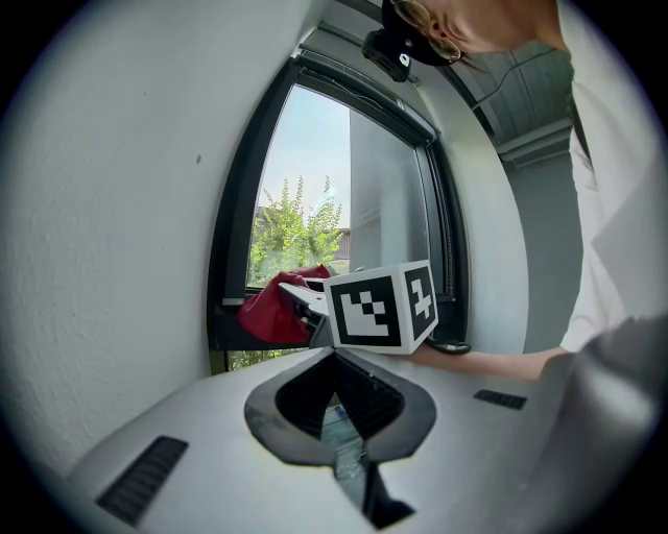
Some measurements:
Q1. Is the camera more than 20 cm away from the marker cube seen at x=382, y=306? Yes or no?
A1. no

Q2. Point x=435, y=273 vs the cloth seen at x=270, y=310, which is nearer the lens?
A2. The cloth seen at x=270, y=310 is nearer the lens.

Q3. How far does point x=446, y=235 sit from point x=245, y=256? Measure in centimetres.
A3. The distance is about 67.4 cm.

